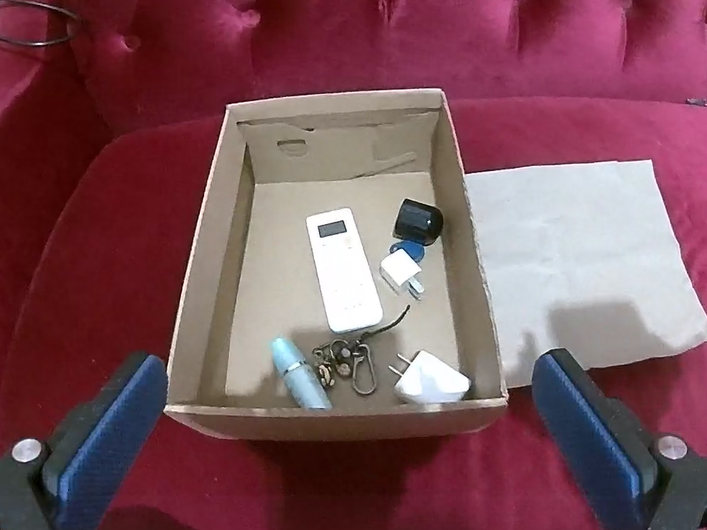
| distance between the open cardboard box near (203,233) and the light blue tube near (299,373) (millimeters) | 137 |
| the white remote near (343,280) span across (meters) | 0.05 |
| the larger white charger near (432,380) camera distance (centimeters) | 33 |
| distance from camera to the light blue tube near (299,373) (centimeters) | 35 |
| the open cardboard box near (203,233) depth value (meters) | 0.34 |
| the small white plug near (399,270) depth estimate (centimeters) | 40 |
